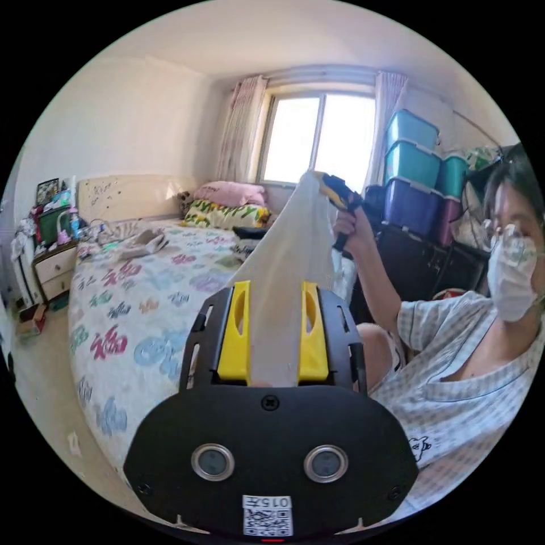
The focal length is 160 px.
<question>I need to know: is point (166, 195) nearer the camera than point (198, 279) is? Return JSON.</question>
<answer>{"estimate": false}</answer>
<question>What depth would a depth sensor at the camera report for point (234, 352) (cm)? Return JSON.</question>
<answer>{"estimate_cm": 6.8}</answer>
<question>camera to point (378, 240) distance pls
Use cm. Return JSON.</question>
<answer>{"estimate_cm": 95.2}</answer>
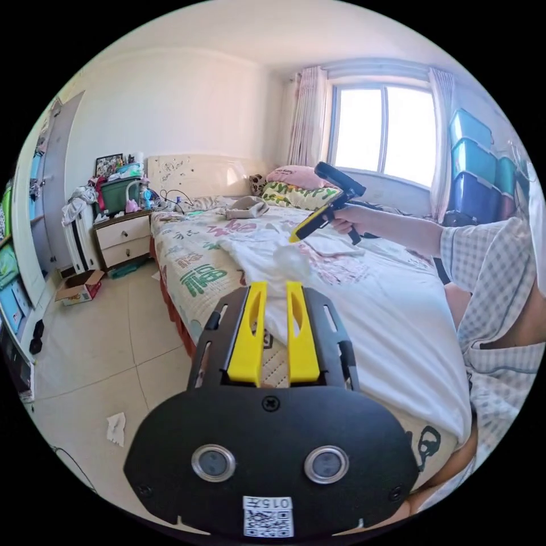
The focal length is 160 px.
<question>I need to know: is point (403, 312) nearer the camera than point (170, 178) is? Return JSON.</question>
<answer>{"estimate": true}</answer>
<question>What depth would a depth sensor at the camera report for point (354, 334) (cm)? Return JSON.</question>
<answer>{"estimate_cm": 20.5}</answer>
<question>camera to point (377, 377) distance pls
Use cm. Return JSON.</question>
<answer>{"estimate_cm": 13.6}</answer>
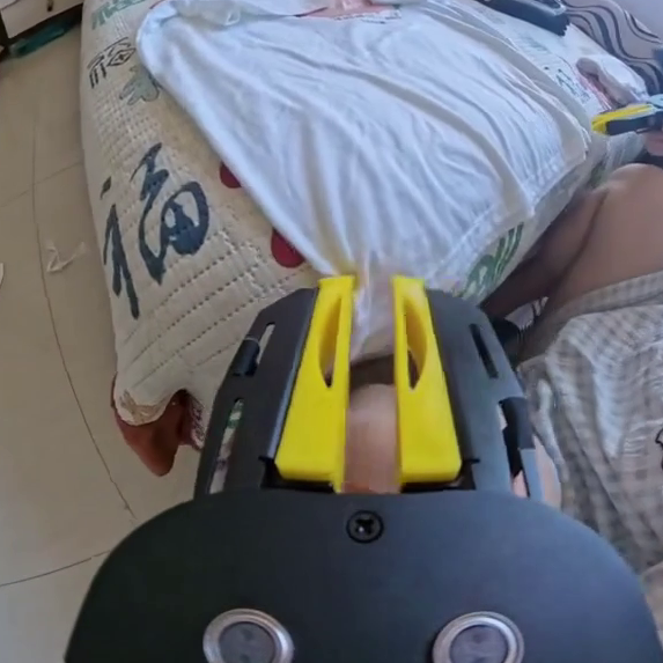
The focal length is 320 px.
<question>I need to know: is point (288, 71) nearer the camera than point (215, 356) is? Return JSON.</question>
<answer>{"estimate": false}</answer>
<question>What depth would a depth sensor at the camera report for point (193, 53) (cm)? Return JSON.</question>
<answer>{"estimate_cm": 22.1}</answer>
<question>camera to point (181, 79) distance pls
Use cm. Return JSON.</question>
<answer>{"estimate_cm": 20.1}</answer>
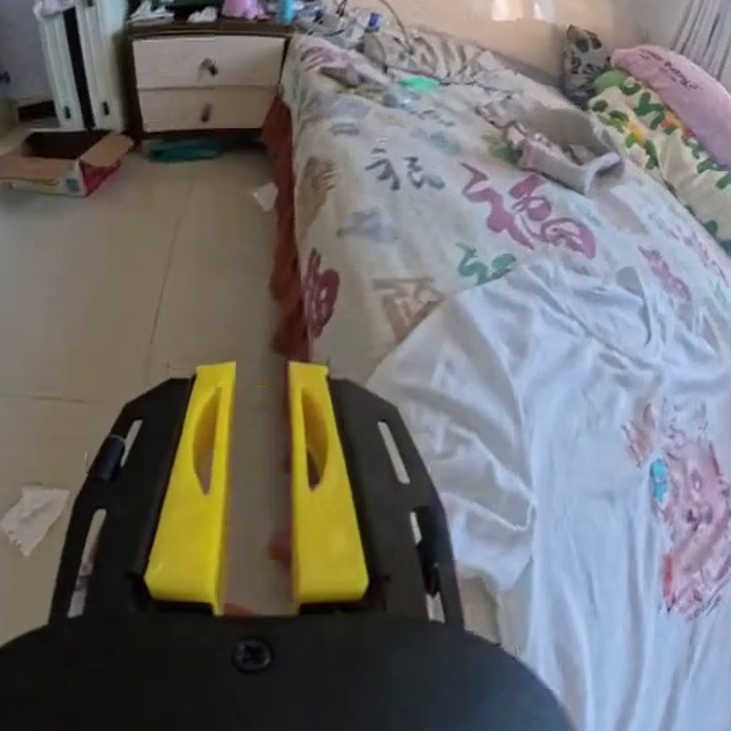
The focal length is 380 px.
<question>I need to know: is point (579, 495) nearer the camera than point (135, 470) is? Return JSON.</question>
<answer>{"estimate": false}</answer>
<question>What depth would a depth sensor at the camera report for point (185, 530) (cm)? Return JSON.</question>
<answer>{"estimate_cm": 6.4}</answer>
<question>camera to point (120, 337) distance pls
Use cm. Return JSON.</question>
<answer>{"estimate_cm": 74.6}</answer>
